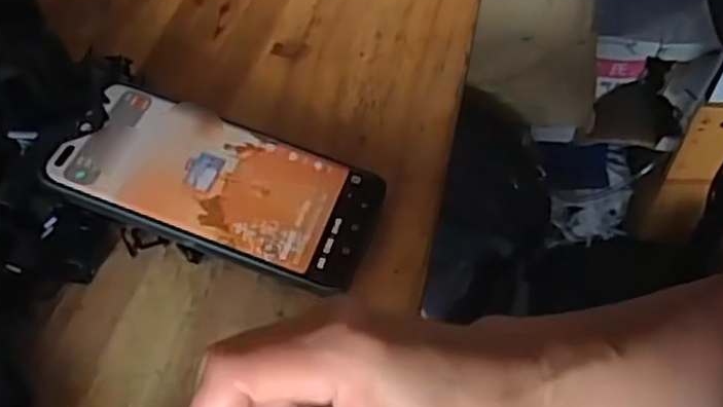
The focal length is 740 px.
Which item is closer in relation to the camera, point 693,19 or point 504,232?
point 504,232

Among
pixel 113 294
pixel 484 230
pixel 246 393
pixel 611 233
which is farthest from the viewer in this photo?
pixel 611 233

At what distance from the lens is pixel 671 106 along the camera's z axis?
3.369 ft

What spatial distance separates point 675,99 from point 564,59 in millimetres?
374

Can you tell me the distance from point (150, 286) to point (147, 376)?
0.048m

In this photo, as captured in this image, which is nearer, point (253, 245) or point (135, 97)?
point (253, 245)

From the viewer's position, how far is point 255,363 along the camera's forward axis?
233 mm

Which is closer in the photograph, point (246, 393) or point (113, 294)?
point (246, 393)

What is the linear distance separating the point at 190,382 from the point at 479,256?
352 mm

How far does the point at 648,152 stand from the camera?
1050mm

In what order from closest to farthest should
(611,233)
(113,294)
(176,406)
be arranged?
(176,406), (113,294), (611,233)

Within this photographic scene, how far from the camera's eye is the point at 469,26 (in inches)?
20.09

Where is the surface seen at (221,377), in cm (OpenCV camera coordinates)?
(-4.3, 5.4, 23.1)

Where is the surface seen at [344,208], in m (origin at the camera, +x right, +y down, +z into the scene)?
(-0.009, 0.002, 0.391)

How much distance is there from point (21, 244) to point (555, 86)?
531mm

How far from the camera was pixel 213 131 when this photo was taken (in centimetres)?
40.2

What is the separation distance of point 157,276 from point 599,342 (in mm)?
216

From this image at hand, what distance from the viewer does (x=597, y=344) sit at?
0.986ft

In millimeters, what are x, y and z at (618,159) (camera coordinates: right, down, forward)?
(425, -72, 1214)

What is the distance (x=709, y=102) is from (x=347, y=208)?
84.3 cm

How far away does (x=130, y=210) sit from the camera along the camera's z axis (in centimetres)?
36.6

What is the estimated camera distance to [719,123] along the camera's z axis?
105.2 cm

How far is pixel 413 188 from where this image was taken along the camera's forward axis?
418 millimetres
